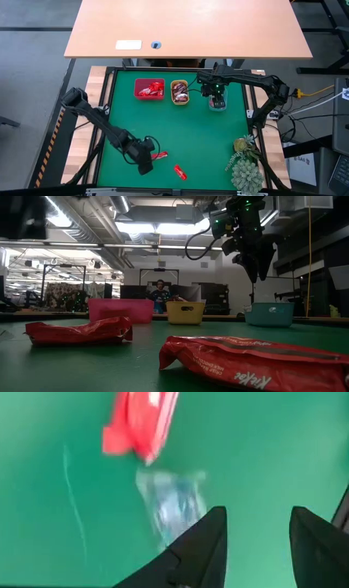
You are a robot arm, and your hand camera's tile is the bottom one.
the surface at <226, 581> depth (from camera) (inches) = 8.9
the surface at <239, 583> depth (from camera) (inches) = 9.0
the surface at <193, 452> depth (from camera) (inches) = 7.8
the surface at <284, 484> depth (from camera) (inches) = 8.8
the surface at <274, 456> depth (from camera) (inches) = 8.5
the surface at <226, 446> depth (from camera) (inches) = 8.0
